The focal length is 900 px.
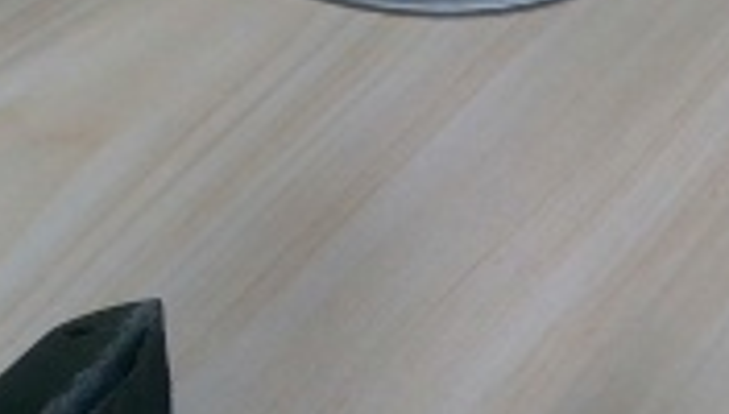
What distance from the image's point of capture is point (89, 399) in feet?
0.249

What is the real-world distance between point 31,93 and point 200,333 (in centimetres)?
6.6

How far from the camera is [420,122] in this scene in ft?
0.629

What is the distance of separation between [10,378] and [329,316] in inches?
3.53

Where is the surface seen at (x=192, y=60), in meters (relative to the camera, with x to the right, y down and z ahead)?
(-0.036, -0.031, 0.198)

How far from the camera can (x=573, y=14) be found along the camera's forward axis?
21.5 centimetres

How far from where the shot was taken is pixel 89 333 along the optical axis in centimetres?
8.7

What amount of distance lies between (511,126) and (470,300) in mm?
45

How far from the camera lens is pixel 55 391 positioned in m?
0.075

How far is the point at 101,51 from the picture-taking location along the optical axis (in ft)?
0.649

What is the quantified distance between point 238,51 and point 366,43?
0.028 m

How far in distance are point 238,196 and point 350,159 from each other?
2.4 cm

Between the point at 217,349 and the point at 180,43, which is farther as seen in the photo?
the point at 180,43

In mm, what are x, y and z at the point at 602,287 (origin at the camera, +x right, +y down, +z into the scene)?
(46, 16, 171)

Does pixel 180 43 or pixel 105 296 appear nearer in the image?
pixel 105 296

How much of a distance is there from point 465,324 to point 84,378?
9.7 centimetres

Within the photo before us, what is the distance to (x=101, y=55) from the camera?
19.7 centimetres

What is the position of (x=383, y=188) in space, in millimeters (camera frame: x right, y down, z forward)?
(4, -3, 181)

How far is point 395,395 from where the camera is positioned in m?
0.155

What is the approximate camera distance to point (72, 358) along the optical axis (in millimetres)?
81
